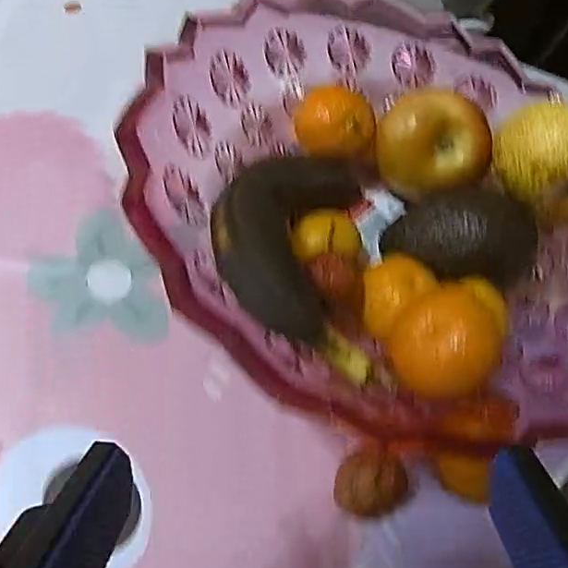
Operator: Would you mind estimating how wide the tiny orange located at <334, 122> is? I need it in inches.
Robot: 1.7 inches
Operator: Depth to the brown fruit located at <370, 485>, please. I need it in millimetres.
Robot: 219 millimetres
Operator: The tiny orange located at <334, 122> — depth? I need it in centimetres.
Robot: 28.1 centimetres
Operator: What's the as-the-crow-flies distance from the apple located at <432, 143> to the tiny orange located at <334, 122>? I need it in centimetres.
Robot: 5.1 centimetres
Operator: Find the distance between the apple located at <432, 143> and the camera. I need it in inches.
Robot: 11.0 inches
